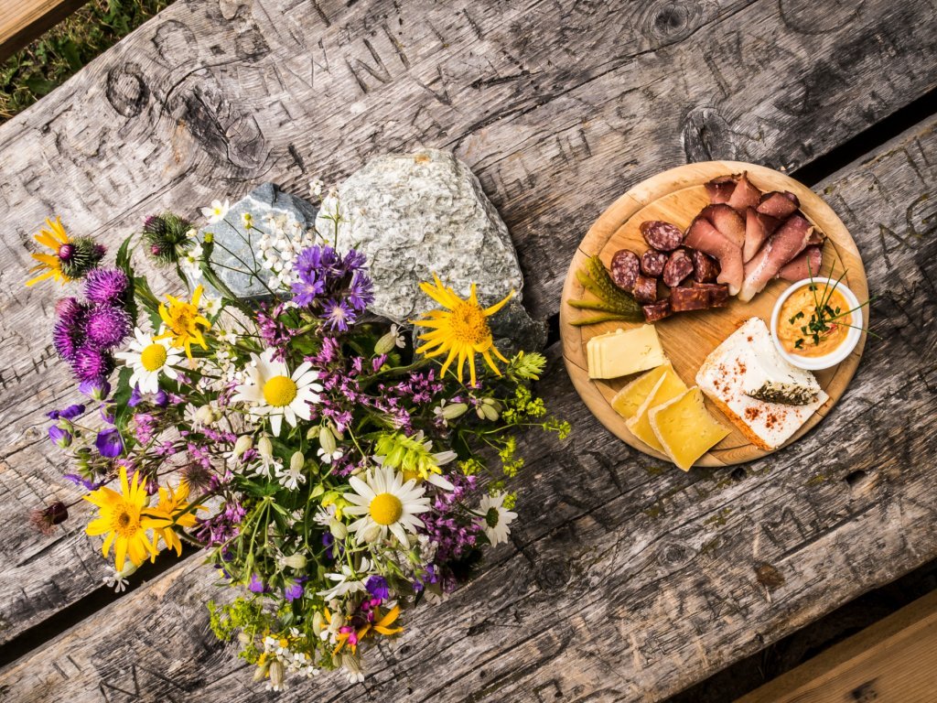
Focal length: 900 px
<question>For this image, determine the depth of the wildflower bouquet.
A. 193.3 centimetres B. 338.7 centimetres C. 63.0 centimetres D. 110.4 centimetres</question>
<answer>C</answer>
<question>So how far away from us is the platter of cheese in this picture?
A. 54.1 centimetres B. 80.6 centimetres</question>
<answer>B</answer>
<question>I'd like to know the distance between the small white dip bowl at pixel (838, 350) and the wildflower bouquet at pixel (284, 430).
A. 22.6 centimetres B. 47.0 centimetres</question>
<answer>B</answer>
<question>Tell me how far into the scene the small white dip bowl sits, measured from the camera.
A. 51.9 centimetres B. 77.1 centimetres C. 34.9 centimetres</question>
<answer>B</answer>
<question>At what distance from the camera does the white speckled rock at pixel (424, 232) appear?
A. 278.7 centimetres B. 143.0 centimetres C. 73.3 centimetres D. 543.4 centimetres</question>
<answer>C</answer>
